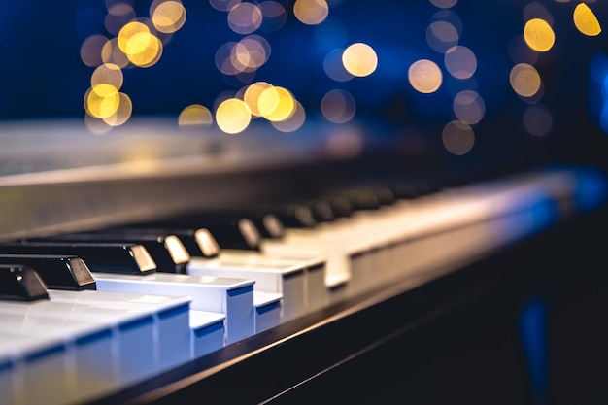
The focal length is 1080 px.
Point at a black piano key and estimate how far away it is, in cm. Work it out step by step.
Position in the image: (151, 241)
Endpoints: (32, 239), (189, 256)
Size in the image = sqrt((189 - 32)^2 + (256 - 239)^2) = 158 px
True size: about 6.0 cm
Distance = focal length * true size / size in the image = 1080 * 6.0 / 158 = 41.0 cm
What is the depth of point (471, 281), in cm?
55.7
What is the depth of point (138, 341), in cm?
33.1
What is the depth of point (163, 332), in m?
0.34
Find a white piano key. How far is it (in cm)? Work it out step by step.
Position in the image: (196, 289)
Endpoints: (93, 272), (253, 309)
Size in the image = sqrt((253 - 93)^2 + (309 - 272)^2) = 164 px
True size: about 5.6 cm
Distance = focal length * true size / size in the image = 1080 * 5.6 / 164 = 36.9 cm
